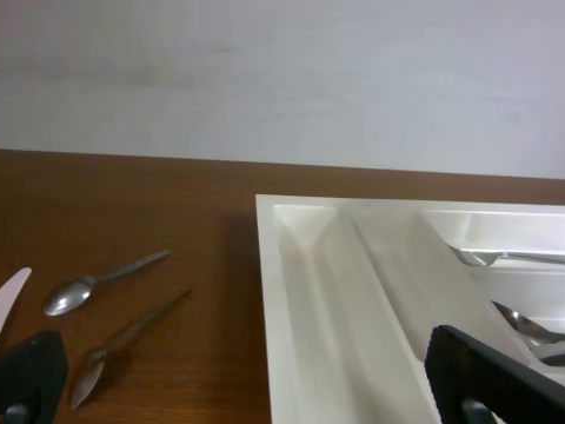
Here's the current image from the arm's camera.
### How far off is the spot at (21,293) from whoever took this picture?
32.2 centimetres

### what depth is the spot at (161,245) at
40.6 centimetres

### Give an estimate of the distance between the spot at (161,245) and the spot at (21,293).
13.8 centimetres

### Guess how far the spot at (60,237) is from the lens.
39.7 centimetres

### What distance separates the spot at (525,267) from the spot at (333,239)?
21.5 centimetres

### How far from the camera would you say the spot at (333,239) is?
41.7 centimetres

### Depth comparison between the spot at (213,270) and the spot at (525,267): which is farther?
the spot at (525,267)

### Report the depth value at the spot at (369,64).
55.6 centimetres

